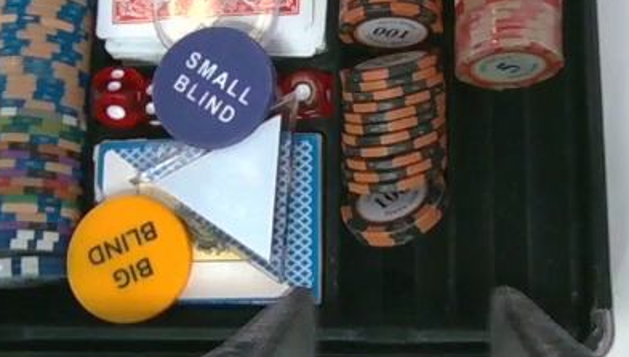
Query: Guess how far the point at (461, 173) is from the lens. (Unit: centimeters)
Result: It's roughly 25.8 centimeters from the lens.
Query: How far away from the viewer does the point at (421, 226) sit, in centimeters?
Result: 23.9 centimeters, roughly.
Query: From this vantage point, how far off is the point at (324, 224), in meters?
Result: I'd say 0.259 meters.
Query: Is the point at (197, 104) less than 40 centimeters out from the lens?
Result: yes
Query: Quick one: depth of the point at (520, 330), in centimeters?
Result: It's roughly 11.0 centimeters from the lens.
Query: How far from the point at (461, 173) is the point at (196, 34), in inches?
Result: ~4.4 inches
